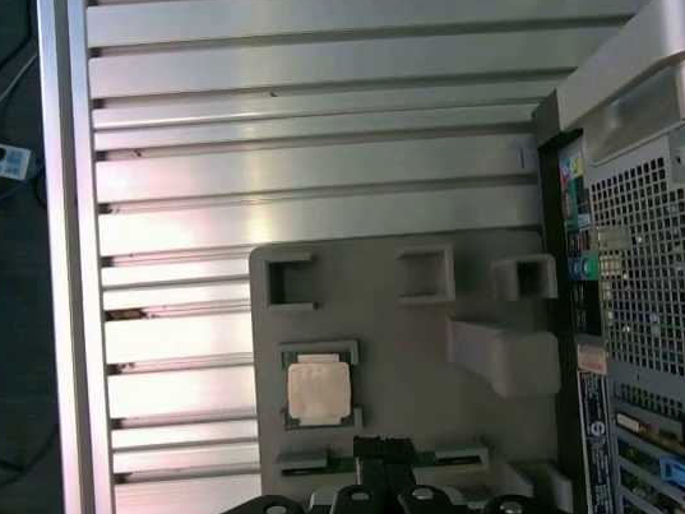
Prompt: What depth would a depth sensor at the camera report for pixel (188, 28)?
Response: approx. 38.5 cm

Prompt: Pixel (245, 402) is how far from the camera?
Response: approx. 36.8 cm

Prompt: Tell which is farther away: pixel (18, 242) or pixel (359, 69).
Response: pixel (18, 242)

